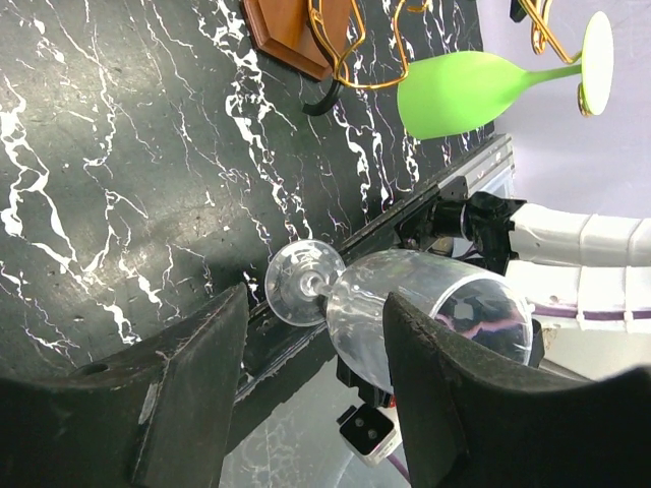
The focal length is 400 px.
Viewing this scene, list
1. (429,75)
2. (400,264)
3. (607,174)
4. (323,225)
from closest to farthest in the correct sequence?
(400,264)
(429,75)
(323,225)
(607,174)

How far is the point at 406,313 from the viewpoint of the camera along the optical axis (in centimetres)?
11.3

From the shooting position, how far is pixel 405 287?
165 mm

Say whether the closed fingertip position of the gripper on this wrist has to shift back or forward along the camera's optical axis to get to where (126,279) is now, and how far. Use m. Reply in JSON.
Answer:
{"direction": "forward", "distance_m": 0.203}

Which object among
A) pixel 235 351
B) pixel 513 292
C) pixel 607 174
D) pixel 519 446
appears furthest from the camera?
pixel 607 174

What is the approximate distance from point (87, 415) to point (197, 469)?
0.051 m

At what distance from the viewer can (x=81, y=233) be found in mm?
325

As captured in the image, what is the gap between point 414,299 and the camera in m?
0.158

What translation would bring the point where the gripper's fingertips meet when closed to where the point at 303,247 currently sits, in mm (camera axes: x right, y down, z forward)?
(-10, -18, 163)

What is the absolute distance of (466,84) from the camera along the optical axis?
1.191 feet

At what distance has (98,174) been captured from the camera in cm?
32.8

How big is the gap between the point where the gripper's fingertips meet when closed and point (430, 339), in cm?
6.3

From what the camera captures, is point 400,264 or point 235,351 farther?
point 400,264

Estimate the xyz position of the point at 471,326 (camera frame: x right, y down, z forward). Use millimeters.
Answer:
(69, 36, 179)

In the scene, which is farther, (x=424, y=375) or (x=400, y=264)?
(x=400, y=264)

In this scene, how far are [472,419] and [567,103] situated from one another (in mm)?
804

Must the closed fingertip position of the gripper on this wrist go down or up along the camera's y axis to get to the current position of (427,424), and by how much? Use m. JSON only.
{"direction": "down", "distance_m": 0.019}

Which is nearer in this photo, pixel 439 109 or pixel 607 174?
pixel 439 109

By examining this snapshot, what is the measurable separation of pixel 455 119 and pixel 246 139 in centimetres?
21.0

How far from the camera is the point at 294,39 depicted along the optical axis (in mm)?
424

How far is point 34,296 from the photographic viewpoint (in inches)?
12.14

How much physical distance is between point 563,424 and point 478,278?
0.121 metres

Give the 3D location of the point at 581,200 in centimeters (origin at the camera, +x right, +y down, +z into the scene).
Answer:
(51.0, -8.9, 76.6)

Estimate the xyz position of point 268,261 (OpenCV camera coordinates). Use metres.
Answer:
(-0.057, 0.017, 0.451)

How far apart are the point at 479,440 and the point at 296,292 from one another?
0.817 ft

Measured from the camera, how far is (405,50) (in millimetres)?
567

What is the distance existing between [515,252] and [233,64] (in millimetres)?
420
